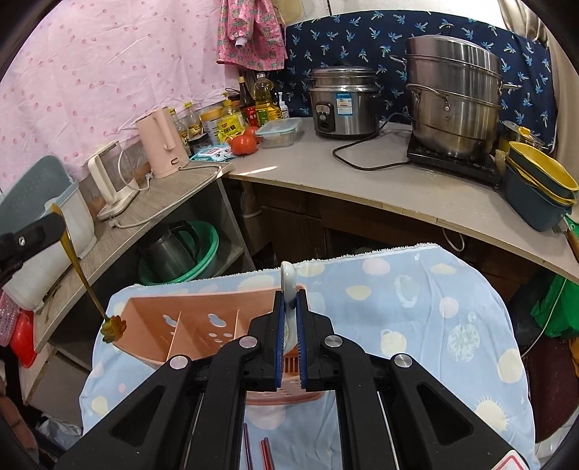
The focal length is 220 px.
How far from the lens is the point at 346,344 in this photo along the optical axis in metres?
0.08

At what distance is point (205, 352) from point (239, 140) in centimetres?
68.8

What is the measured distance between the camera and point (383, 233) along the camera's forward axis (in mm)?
567

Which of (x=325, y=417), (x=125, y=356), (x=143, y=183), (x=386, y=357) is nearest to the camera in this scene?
(x=325, y=417)

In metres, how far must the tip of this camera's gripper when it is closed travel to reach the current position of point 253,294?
0.05

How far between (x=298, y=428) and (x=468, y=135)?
2.134 feet

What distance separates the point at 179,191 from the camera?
1.820 feet

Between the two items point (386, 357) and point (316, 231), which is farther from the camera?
point (316, 231)

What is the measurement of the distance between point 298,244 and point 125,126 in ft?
2.76

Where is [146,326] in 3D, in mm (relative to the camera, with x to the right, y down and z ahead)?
(-160, 92, 197)

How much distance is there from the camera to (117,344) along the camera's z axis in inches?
5.76

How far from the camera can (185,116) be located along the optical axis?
0.78 m

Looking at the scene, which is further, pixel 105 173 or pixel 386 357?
pixel 105 173

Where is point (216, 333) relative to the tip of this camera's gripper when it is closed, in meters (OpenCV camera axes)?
(-0.079, 0.059, 0.085)

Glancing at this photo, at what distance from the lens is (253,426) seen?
0.635 ft

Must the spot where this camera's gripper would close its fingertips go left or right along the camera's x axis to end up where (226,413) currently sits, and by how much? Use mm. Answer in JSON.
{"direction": "left", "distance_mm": 19}

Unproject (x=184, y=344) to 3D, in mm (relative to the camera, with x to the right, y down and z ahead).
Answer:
(-103, 97, 183)

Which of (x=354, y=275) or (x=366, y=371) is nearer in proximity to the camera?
(x=366, y=371)

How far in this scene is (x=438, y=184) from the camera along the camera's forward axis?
17.12 inches

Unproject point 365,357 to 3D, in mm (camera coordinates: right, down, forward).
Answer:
(26, 41, 70)

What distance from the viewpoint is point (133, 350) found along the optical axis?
0.547ft

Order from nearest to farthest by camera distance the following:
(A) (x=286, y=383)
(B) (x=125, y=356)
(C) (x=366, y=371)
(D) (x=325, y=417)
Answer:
(C) (x=366, y=371), (A) (x=286, y=383), (D) (x=325, y=417), (B) (x=125, y=356)

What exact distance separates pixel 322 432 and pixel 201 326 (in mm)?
177

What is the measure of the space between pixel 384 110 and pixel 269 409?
1057mm

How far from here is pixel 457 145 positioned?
1.316ft

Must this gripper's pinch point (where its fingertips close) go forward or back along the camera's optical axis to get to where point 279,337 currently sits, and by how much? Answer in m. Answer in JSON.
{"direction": "back", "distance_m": 0.046}

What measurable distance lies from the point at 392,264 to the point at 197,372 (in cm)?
33.4
